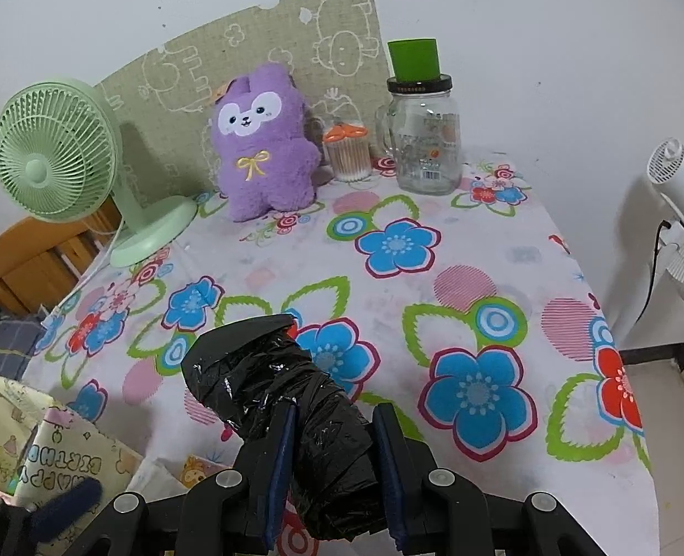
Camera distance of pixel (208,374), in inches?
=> Approx. 4.9 in.
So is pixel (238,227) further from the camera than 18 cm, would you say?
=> Yes.
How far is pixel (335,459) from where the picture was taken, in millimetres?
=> Approx. 96 mm.
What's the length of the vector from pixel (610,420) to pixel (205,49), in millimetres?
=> Approx. 633 mm.
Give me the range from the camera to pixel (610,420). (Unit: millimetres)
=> Approx. 161 mm.
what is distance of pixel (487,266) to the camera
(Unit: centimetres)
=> Approx. 29.0 cm.
